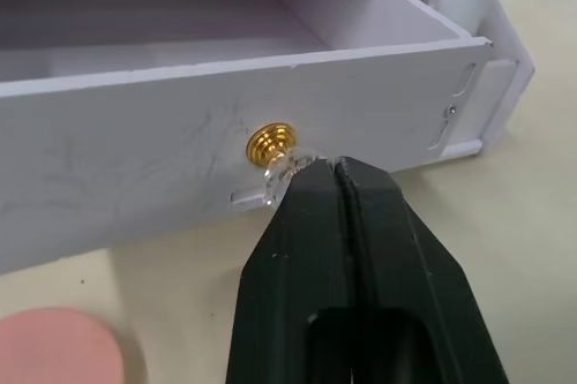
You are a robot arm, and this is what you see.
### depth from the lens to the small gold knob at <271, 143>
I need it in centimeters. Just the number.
11.1

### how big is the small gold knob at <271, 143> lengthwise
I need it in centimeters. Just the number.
1.3

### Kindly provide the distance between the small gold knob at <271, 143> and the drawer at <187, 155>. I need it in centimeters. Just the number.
2.0

